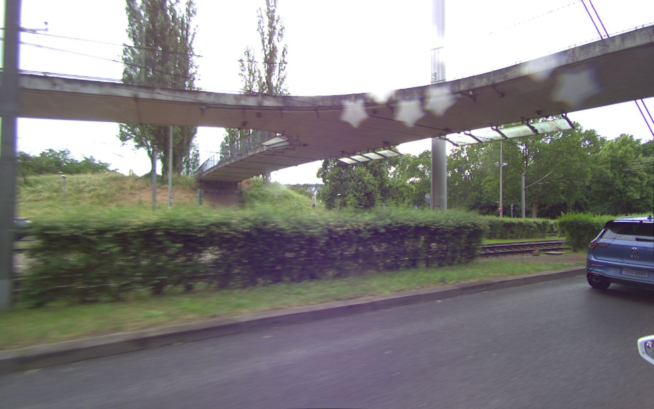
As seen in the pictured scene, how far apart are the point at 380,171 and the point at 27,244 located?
41.6 m

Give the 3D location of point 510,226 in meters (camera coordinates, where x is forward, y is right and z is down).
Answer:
(20.10, 10.84, 1.14)

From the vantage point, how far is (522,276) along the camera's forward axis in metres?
7.11

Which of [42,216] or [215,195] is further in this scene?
[215,195]

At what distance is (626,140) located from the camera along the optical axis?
5315 cm

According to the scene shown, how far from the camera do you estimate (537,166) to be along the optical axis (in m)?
45.4

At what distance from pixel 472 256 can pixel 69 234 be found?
31.2 ft

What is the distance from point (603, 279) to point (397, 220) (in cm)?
389

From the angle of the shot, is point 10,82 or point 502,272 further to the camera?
point 502,272

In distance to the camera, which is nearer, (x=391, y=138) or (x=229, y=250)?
(x=229, y=250)

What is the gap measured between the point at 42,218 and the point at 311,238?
4341 millimetres

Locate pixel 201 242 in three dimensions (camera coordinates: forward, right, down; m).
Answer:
(5.88, -2.24, 0.60)

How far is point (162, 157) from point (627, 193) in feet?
197

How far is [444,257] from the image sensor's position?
9234 millimetres

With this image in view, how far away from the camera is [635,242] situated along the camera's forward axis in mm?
5287

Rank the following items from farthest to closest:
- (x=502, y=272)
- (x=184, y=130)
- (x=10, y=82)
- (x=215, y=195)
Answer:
(x=184, y=130), (x=215, y=195), (x=502, y=272), (x=10, y=82)

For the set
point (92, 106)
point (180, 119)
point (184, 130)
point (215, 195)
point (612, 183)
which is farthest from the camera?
point (612, 183)

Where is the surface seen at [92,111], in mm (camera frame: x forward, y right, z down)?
(11674, -8237, -3170)

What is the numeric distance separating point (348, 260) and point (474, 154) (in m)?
61.4

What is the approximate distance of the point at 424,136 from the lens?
687 inches

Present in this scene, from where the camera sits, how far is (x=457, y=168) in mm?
63917

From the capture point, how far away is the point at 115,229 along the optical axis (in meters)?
5.17

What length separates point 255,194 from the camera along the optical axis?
41408 millimetres
